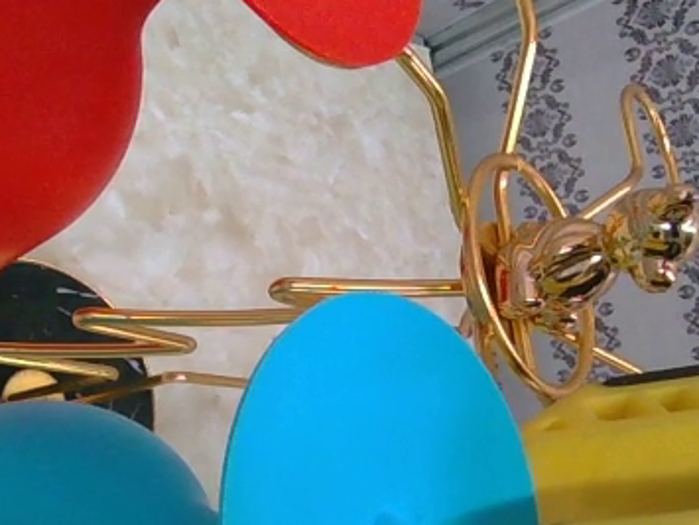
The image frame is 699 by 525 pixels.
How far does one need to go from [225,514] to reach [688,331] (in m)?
0.745

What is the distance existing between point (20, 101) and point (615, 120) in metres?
0.728

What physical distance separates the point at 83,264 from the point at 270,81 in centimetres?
25.5

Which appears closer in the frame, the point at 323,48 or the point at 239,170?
the point at 323,48

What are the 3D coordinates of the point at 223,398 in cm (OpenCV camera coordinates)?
(-8.4, 9.0, 50.4)

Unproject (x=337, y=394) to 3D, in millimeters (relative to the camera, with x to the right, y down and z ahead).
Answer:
(-2, 20, 115)

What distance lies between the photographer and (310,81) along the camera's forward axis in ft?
2.225

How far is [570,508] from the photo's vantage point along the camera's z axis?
14.8 centimetres

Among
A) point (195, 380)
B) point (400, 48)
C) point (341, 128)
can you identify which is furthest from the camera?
point (341, 128)

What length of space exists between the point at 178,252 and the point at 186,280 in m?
0.019

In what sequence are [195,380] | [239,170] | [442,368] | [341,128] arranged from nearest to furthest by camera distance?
[442,368] < [195,380] < [239,170] < [341,128]

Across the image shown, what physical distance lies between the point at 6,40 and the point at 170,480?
0.107 meters

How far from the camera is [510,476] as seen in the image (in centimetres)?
13.8

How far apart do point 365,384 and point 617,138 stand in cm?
75.4

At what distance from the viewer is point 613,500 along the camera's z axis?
14.9cm

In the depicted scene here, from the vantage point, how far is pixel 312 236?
2.051 ft

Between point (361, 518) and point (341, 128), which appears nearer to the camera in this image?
point (361, 518)

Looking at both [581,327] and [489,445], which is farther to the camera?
[581,327]

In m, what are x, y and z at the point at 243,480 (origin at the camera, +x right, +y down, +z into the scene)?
(-0.014, 0.028, 0.096)

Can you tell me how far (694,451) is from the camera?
0.488 ft

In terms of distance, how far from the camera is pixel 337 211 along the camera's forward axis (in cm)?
66.2

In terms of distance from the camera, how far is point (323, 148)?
2.195 feet

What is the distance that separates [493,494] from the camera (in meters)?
0.134
